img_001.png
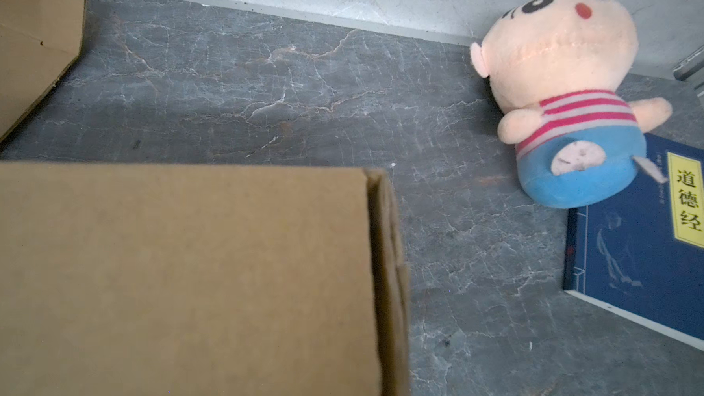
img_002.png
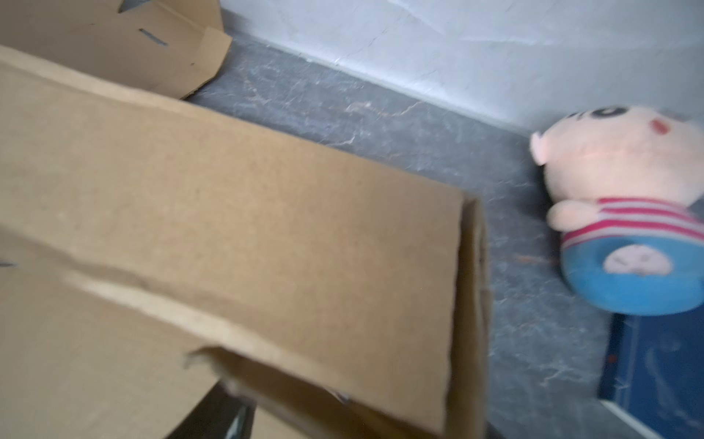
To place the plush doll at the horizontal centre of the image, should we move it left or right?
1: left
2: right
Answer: 1: left
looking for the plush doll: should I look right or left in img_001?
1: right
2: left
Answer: 1: right
